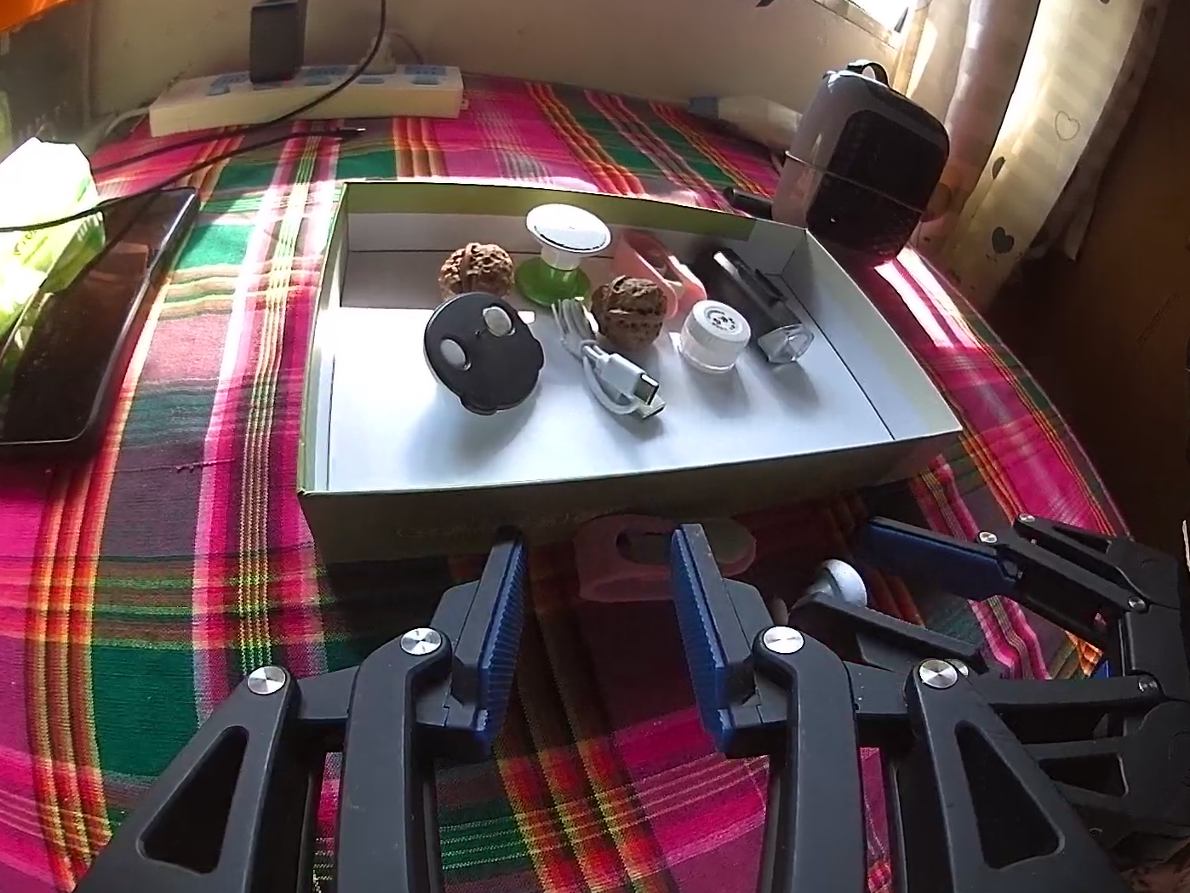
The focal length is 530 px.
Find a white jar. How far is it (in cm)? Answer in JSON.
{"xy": [715, 335], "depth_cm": 20.3}
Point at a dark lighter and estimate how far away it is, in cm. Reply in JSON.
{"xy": [758, 306], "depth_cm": 22.7}
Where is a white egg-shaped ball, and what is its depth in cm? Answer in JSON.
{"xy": [843, 582], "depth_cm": 13.8}
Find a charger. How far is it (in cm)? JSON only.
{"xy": [279, 40], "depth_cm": 25.8}
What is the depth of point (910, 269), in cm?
40.5
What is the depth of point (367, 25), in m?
0.350
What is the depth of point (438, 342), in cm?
15.3
